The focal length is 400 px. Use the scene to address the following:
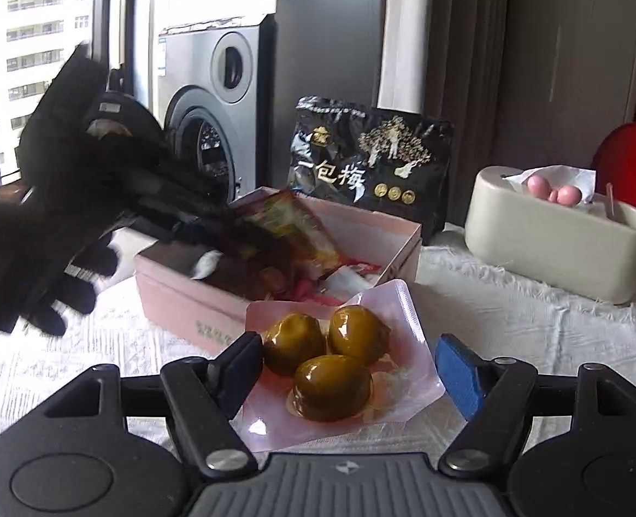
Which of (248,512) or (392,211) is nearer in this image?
(248,512)

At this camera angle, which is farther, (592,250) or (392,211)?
(392,211)

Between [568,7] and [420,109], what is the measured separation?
1.553 ft

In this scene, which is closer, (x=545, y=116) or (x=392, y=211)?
(x=392, y=211)

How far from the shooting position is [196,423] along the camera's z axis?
6.9 centimetres

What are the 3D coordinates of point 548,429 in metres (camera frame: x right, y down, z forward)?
(0.170, 0.131, 0.250)

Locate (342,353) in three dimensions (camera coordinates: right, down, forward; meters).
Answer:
(0.008, 0.033, 0.137)

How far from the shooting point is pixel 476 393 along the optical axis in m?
0.093

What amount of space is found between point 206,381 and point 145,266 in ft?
0.840

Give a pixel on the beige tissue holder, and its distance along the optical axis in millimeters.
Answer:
[561,234], 393 millimeters

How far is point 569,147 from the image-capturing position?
2.380ft

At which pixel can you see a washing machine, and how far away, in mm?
(228, 115), 999 mm

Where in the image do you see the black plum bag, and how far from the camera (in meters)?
(370, 159), 0.526 meters

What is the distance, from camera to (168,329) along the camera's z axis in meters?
0.344

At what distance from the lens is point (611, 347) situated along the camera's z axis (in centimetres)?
32.3

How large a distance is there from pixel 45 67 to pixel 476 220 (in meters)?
2.133

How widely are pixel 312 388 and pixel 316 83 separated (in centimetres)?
77.1

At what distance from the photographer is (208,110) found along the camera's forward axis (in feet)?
3.477

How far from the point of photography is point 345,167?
547mm

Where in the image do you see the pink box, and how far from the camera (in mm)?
(190, 301), 306 mm

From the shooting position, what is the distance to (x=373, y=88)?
2.207 feet

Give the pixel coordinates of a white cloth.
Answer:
(533, 311)
